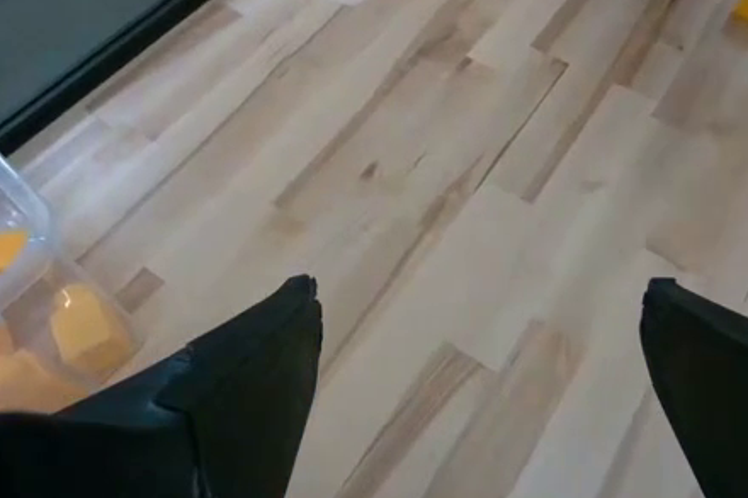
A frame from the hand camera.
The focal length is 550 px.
- Wrist camera view: which way, up or down, to aim the gripper at the yellow plastic block @ (x=90, y=330)? Reply in plain English.
- In the wrist camera frame, the gripper points at the yellow plastic block @ (x=90, y=330) by going down.
- Relative to my fingertips, how far to the side is the yellow plastic block @ (x=90, y=330)? Reply in plain English.
- Seen from the wrist camera, the yellow plastic block @ (x=90, y=330) is offset from the fingertips by 23.4 cm left.
- how far forward along the gripper's axis is the yellow plastic block @ (x=90, y=330) relative to the finger tips
Reply in plain English.
- The forward offset of the yellow plastic block @ (x=90, y=330) from the gripper's fingertips along the gripper's pointing direction is 21.0 cm.
